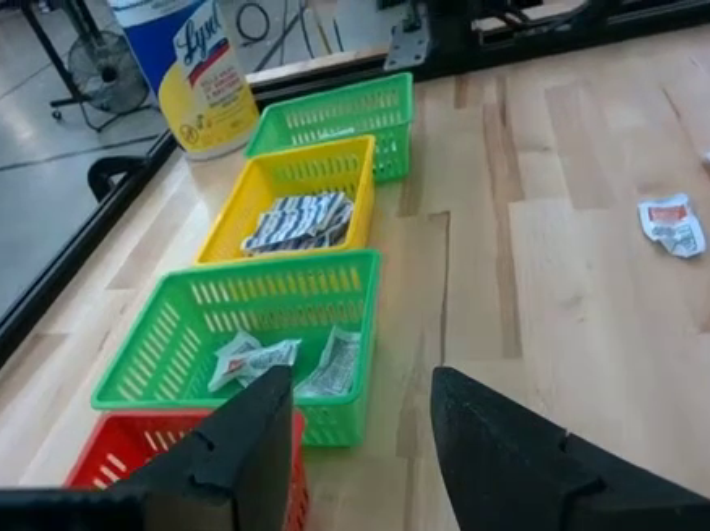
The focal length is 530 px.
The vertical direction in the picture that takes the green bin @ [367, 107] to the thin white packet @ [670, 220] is down.
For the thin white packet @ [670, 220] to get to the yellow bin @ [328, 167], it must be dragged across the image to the left.
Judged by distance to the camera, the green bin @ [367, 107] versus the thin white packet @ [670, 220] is farther.
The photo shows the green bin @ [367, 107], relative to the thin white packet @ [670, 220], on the left.
